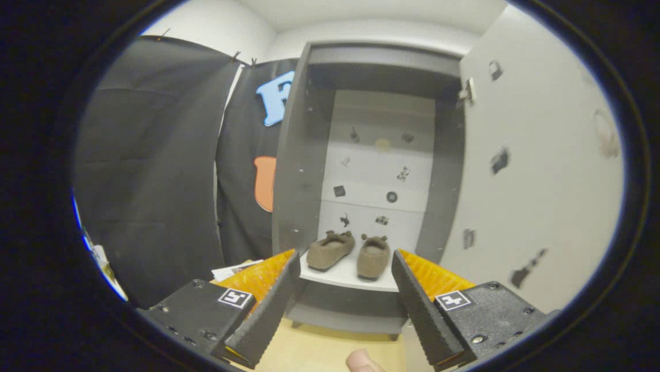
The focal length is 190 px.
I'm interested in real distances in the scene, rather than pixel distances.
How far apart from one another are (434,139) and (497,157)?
39.5 centimetres

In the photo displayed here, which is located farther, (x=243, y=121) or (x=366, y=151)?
(x=243, y=121)

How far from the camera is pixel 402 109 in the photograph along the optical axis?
56.3 cm

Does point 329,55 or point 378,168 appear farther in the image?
point 378,168

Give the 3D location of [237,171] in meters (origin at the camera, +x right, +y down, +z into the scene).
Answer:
(-0.497, -0.086, 0.934)

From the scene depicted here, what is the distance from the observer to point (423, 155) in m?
0.554

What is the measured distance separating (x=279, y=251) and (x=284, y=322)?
39.8 cm

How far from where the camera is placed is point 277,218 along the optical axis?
1.225 feet

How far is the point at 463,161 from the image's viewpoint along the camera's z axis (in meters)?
0.301

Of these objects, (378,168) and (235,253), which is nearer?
(378,168)

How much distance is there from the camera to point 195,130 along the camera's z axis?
2.603 ft

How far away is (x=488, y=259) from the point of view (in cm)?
15.9

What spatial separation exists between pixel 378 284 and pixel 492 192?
33.5cm

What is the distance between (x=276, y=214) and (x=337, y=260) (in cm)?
25.1

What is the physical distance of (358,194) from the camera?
0.609m

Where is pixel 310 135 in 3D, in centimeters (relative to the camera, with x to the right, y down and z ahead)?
(-5.3, -15.0, 47.4)

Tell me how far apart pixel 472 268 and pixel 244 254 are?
1.083m

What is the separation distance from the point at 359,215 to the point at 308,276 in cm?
29.1

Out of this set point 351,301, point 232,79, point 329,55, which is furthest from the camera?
point 232,79

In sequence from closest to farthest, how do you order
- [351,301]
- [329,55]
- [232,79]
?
[329,55] < [351,301] < [232,79]

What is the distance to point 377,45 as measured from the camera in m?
0.316

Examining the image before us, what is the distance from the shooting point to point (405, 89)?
0.486m

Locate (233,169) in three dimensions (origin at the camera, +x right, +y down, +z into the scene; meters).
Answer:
(-0.529, -0.101, 0.936)
